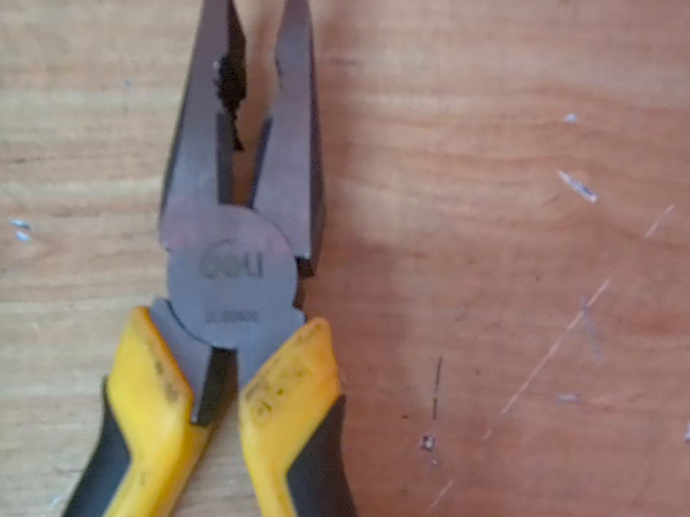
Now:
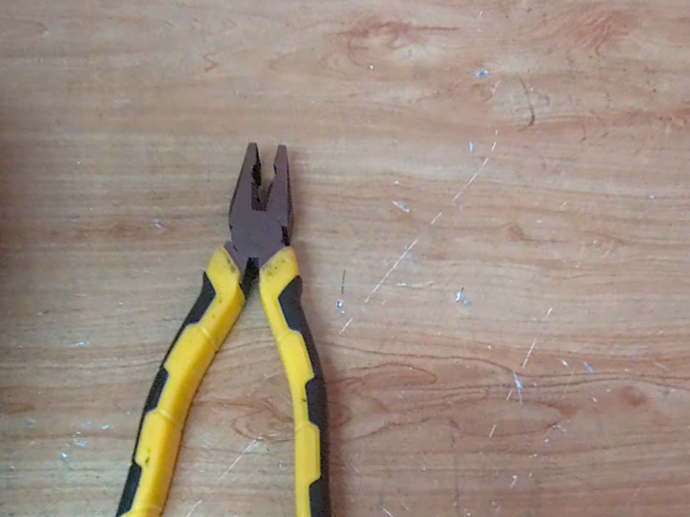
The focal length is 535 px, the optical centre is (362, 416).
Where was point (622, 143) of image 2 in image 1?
out of view
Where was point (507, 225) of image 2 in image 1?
out of view
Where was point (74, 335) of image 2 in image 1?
out of view
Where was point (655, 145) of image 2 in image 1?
out of view
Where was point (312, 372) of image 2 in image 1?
out of view
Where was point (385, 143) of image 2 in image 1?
out of view
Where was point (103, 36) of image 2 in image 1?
out of view
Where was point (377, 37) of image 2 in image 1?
out of view
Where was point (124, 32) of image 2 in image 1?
out of view
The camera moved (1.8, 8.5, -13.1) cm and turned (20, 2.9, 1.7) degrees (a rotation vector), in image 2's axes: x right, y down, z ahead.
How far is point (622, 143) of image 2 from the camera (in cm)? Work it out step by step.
Same point in image 1: out of view, so can't triangulate
Estimated depth ≈ 26.1 cm
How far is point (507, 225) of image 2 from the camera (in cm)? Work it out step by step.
Same point in image 1: out of view, so can't triangulate
Estimated depth ≈ 24.4 cm
